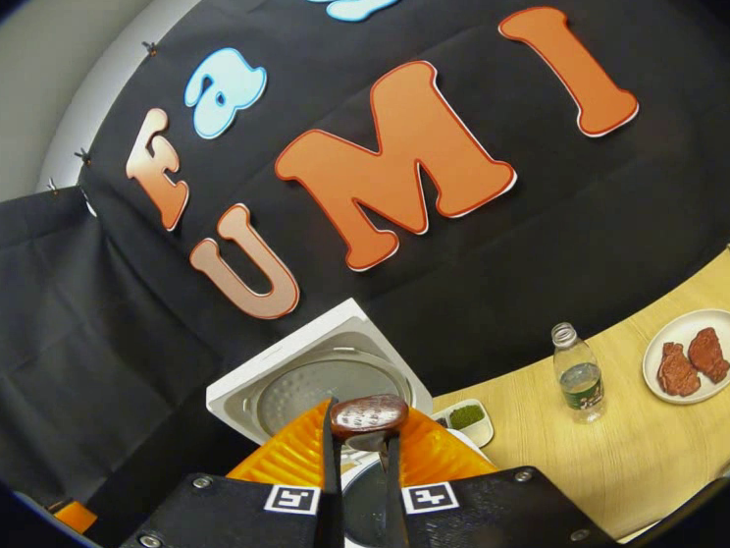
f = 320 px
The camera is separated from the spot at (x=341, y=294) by 680 mm.
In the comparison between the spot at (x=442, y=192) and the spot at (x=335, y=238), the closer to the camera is the spot at (x=442, y=192).
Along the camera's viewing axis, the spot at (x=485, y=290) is 579 mm out.
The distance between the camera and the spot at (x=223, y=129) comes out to 588 mm.
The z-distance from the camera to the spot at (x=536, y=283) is 540 mm.
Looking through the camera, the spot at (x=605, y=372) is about 416 mm away.
